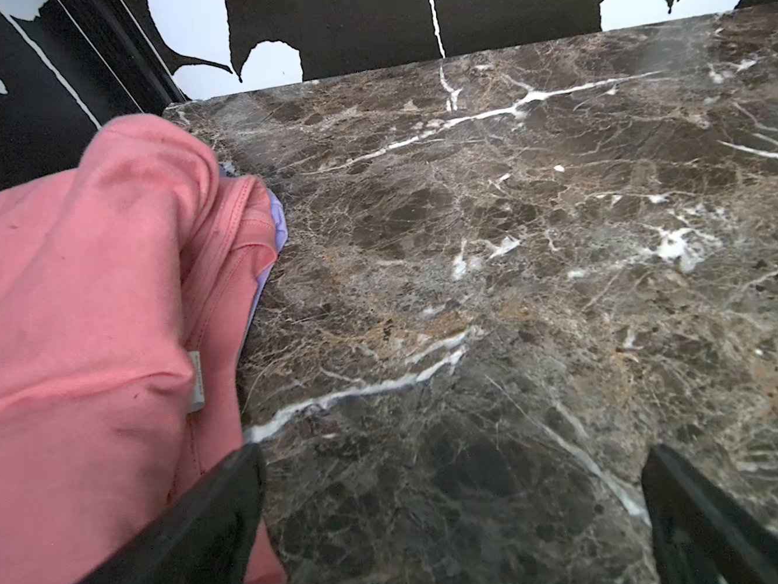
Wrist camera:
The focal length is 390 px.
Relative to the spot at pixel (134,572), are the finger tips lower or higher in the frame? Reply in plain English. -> The finger tips are higher in the frame.
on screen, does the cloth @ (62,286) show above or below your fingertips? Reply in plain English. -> The cloth @ (62,286) appears above the fingertips in the photo.
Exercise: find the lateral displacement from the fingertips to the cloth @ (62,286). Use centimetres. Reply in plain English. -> 15 centimetres left, approximately.
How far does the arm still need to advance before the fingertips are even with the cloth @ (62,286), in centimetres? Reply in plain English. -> 6 centimetres from the fingertips.
